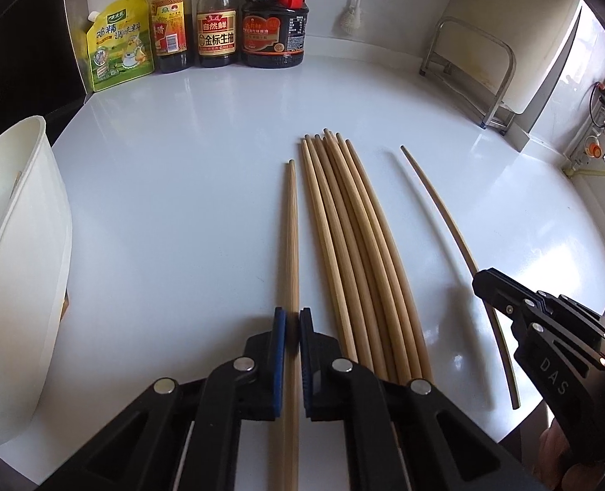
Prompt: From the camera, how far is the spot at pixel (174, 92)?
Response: 260 millimetres.

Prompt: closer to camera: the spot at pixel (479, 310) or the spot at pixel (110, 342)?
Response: The spot at pixel (110, 342).

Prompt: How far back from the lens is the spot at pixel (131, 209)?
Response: 157 millimetres.

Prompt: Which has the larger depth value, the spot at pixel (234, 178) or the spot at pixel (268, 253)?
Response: The spot at pixel (234, 178).

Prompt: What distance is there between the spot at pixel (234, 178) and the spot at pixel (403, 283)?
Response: 139 millimetres.

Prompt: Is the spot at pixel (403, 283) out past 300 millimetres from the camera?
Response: No.

